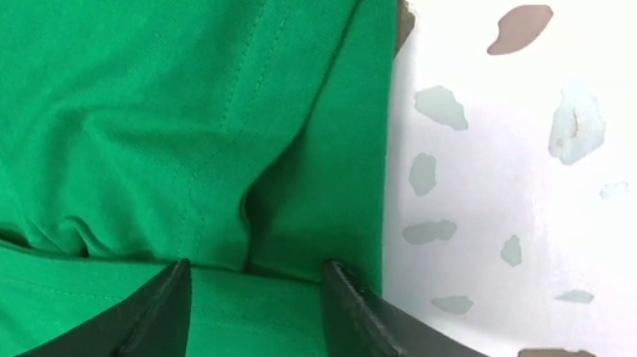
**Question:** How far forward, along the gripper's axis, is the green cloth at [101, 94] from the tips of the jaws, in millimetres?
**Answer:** 41mm.

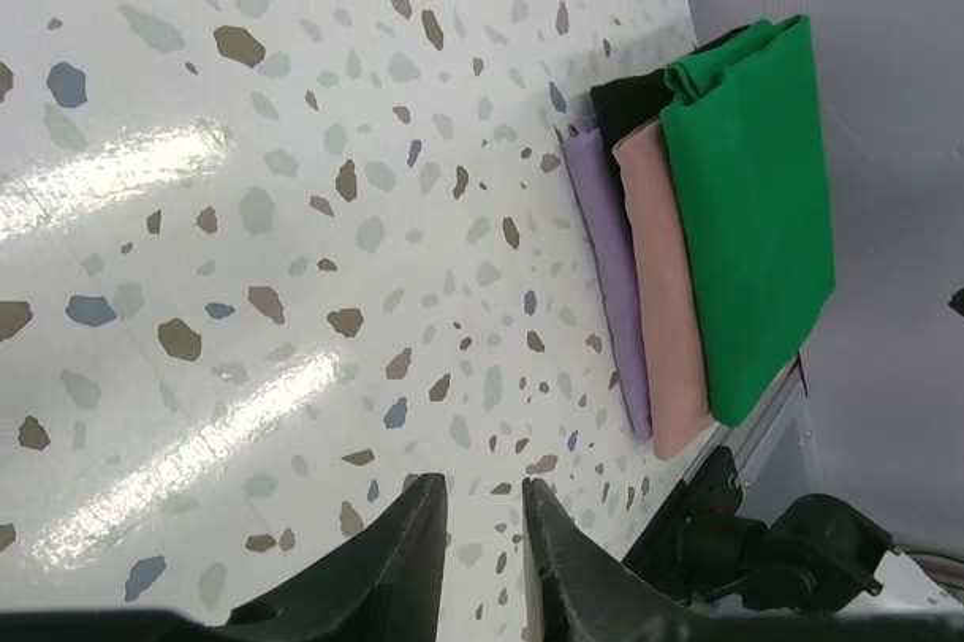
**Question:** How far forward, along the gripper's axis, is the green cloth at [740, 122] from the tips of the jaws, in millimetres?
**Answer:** 300mm.

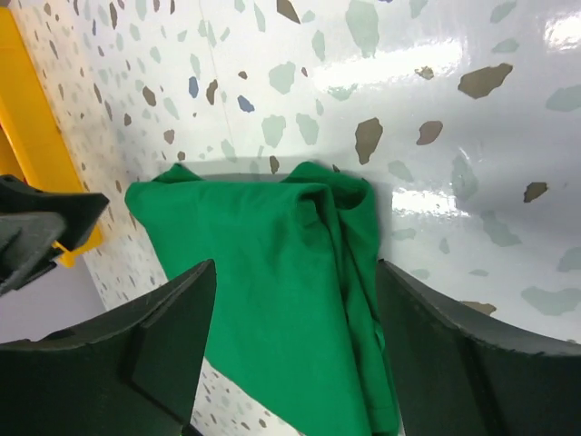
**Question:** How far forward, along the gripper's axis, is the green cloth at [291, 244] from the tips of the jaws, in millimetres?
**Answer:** 37mm.

